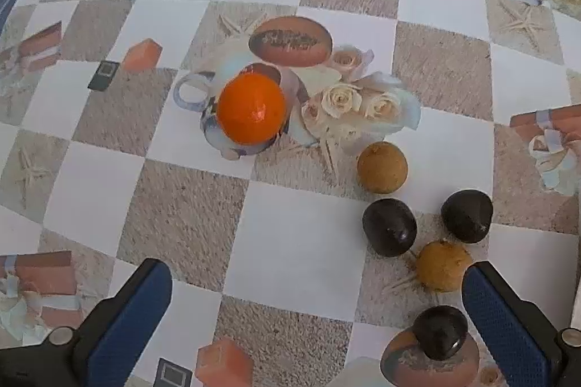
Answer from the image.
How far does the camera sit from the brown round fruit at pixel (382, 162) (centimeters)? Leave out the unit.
16.4
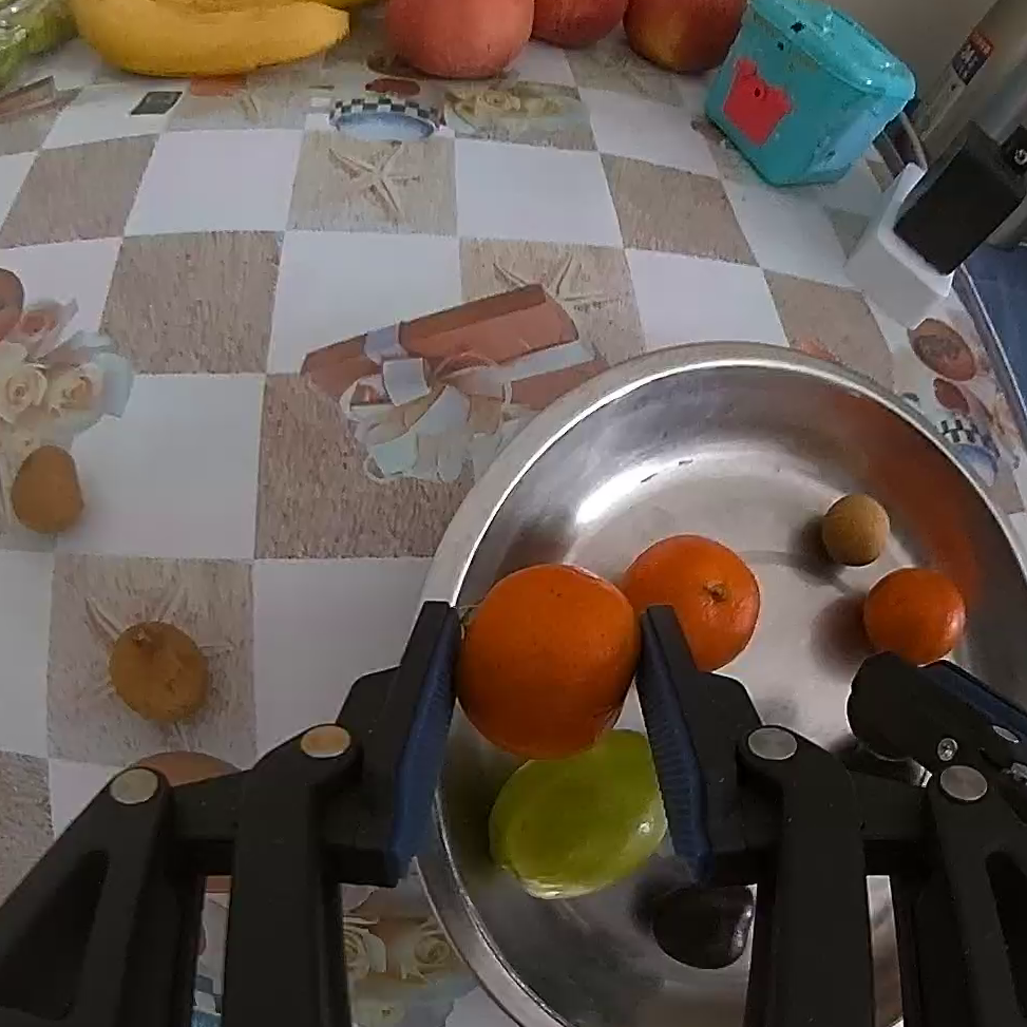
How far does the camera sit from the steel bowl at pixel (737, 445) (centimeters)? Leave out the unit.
21.7
